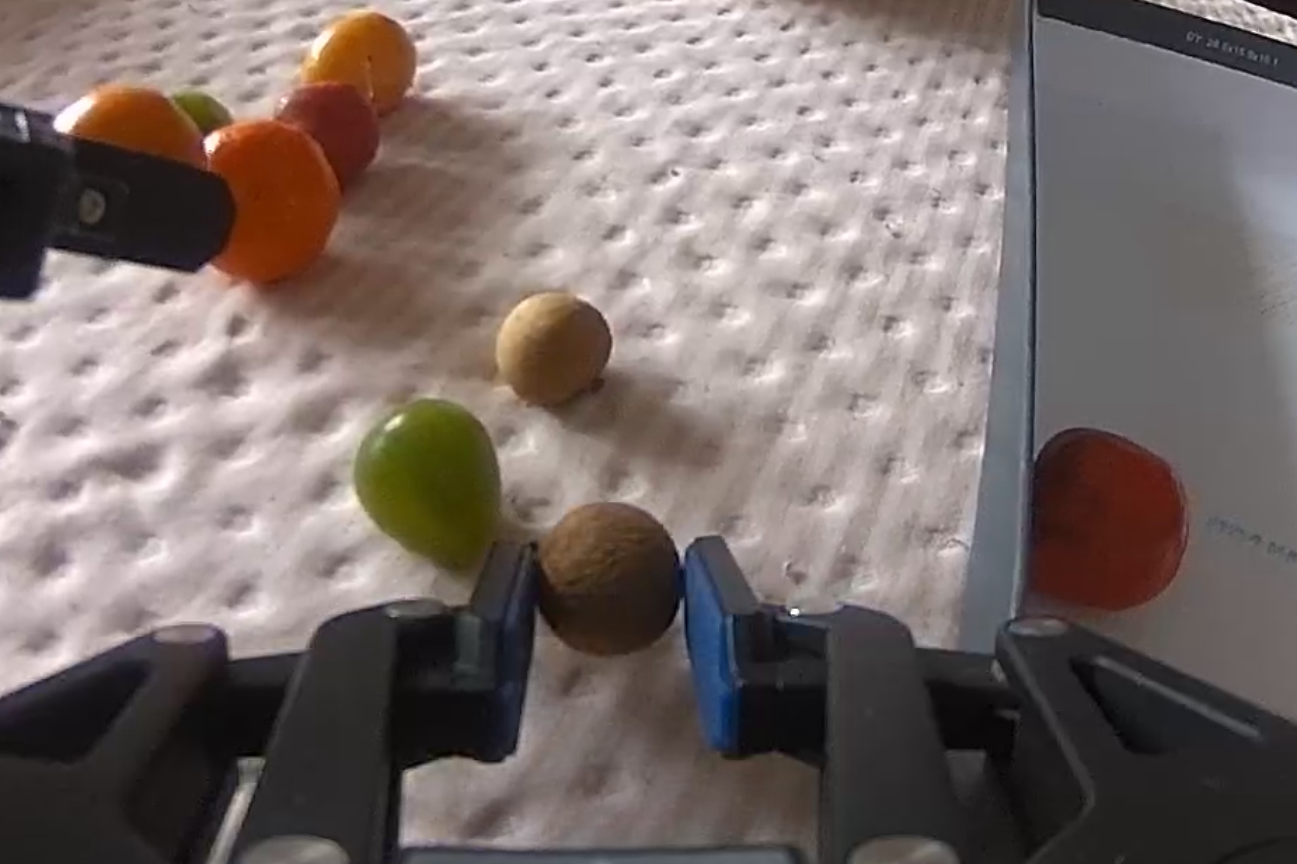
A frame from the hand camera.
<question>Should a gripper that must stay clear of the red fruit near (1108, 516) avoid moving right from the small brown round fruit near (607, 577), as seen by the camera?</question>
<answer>Yes</answer>
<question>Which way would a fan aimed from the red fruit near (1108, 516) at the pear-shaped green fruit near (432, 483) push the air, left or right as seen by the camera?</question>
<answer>Left</answer>
